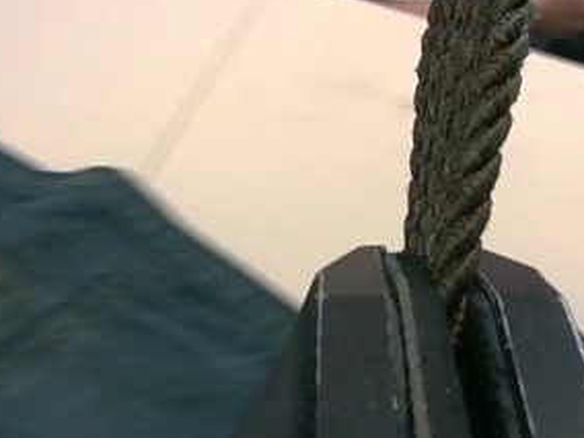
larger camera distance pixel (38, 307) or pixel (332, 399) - Pixel (38, 307)
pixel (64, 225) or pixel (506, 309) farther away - Pixel (64, 225)
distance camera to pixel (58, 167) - 427 millimeters
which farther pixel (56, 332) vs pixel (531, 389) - Pixel (56, 332)
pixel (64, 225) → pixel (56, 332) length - 51 millimeters
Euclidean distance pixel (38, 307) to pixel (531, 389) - 280 millimeters
